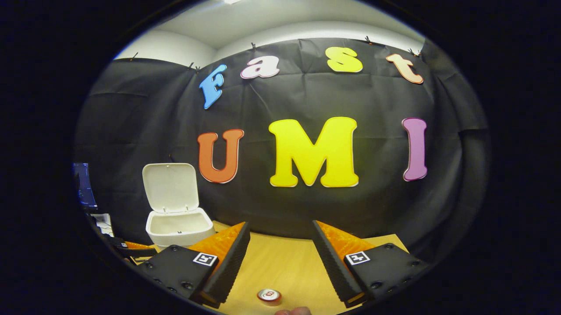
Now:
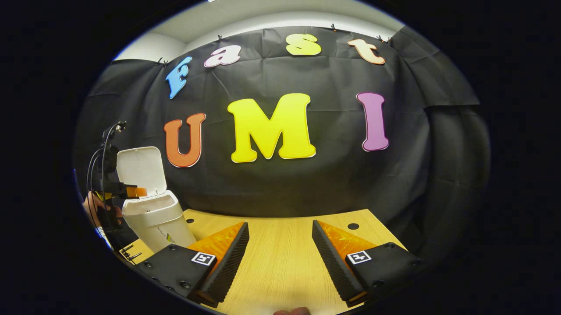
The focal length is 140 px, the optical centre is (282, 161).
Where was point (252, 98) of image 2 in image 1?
[296, 119]
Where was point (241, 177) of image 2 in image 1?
[279, 200]
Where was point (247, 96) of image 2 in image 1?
[290, 116]
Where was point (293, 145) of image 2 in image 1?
[336, 174]
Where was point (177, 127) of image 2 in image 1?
[212, 141]
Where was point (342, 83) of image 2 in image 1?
[387, 106]
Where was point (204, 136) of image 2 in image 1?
[242, 154]
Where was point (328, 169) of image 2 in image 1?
[368, 199]
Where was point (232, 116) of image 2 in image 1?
[273, 137]
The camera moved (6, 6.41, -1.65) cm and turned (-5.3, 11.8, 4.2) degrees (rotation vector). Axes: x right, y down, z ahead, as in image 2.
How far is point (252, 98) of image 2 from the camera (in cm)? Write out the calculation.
Same point in image 1: (296, 119)
Lens distortion: too large to triangulate
Depth by eye ≈ 55.3 cm
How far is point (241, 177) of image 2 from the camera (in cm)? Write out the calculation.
Same point in image 1: (279, 200)
Lens distortion: too large to triangulate
Depth by eye ≈ 61.5 cm
